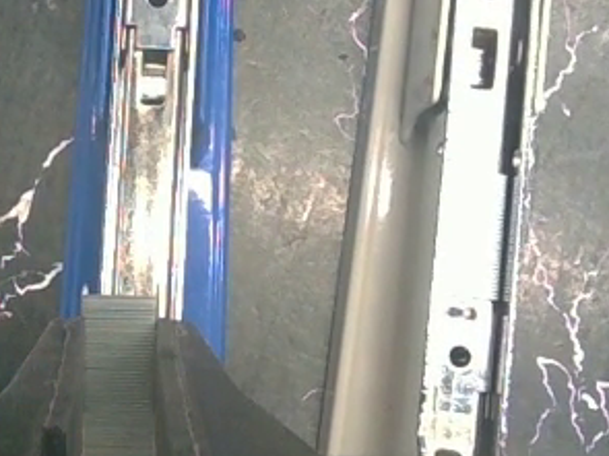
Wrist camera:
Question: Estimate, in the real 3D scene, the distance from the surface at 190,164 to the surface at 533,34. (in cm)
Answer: The distance is about 7.0 cm.

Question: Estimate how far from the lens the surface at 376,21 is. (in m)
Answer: Maybe 0.199 m.

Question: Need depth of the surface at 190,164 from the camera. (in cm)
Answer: I'd estimate 17.0 cm.

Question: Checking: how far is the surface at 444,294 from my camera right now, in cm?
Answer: It's roughly 17.0 cm from the lens.

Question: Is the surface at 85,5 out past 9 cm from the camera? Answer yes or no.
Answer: yes

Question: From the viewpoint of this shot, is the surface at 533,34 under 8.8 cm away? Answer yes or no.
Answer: no

